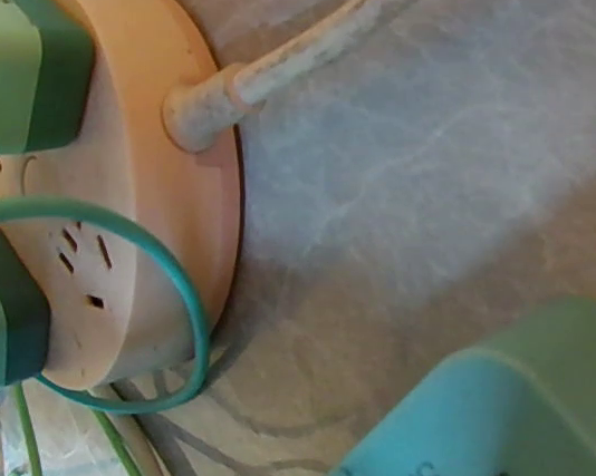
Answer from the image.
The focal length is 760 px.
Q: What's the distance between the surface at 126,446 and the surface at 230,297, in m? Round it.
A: 0.07 m
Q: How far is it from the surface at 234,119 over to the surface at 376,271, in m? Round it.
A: 0.04 m
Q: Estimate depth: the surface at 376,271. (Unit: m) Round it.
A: 0.14 m
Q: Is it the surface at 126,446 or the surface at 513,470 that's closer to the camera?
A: The surface at 513,470
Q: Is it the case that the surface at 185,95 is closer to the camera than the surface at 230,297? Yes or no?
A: Yes
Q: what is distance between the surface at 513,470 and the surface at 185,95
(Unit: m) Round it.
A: 0.09 m
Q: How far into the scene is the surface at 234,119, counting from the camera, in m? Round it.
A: 0.14 m
